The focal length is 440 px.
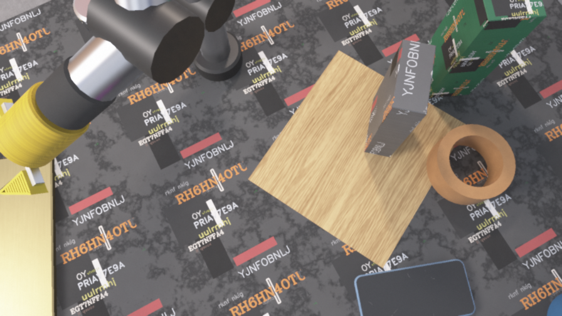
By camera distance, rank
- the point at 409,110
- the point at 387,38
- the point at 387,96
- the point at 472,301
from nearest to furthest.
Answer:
the point at 409,110
the point at 387,96
the point at 472,301
the point at 387,38

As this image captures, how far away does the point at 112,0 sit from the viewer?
0.316 metres

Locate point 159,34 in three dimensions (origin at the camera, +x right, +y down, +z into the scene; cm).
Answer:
(-8.5, -8.7, 30.9)

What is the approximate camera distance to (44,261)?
24.59 inches

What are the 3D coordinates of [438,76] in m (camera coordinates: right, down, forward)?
(0.231, -0.120, 0.648)

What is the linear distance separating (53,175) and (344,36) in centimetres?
50.7

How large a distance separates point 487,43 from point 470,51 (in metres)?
0.022

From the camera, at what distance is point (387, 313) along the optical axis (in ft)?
1.994

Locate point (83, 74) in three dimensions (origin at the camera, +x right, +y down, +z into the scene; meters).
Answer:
(-0.155, -0.066, 0.347)

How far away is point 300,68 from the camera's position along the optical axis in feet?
2.353

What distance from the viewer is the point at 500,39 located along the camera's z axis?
0.536 meters

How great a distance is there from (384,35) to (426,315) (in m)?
0.439

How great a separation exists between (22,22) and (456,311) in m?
0.816

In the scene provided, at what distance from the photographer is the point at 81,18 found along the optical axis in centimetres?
60.7

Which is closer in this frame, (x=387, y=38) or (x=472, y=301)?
(x=472, y=301)

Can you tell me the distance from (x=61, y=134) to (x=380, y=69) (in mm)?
500

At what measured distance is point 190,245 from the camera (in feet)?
2.105

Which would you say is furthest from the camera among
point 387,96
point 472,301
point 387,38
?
point 387,38

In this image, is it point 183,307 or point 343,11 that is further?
point 343,11

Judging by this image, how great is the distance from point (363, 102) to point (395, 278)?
0.890 ft

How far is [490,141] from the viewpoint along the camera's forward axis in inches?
24.90

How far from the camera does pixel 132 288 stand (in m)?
0.626
